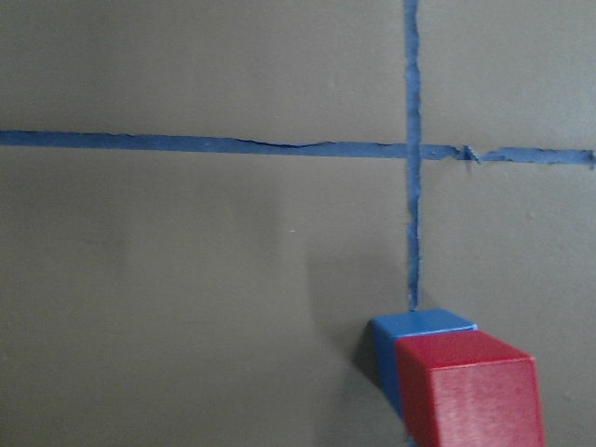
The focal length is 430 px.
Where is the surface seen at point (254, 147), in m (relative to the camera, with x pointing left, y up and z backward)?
(0.028, 0.051, -0.280)

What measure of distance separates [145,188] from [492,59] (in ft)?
0.801

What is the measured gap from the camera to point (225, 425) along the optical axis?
10.88 inches

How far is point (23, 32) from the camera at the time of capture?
0.271 m

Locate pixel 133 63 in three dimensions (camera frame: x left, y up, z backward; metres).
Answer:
(0.105, 0.103, -0.275)

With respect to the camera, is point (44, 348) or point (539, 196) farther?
point (539, 196)

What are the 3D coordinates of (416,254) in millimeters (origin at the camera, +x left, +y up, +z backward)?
(-78, -19, -286)

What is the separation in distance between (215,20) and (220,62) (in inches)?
1.10

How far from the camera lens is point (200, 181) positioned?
277 millimetres

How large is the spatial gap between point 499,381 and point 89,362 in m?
0.234

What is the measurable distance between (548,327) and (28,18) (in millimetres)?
394

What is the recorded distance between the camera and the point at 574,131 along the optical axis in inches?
11.58

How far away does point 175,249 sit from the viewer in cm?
27.6

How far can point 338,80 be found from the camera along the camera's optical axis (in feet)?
0.931

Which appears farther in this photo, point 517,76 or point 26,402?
point 517,76

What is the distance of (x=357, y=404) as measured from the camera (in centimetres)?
28.2

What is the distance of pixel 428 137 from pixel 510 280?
11.1cm

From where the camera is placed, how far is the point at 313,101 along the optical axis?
0.283m

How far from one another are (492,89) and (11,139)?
31.2 cm

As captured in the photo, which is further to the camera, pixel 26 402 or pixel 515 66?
pixel 515 66

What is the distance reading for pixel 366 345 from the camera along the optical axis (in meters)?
0.283
